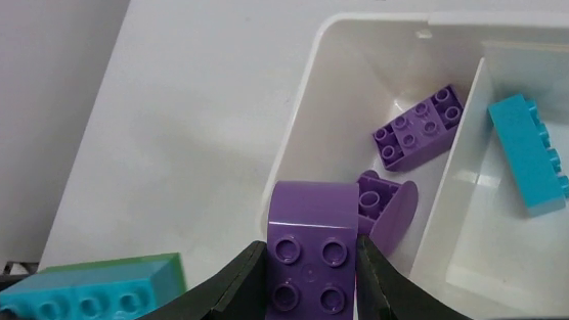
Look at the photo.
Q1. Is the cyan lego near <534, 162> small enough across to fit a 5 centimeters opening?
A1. yep

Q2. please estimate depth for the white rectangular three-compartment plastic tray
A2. 24.4 centimeters

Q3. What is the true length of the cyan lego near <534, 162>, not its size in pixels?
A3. 6.6 centimeters

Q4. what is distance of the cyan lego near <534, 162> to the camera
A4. 21.2 centimeters

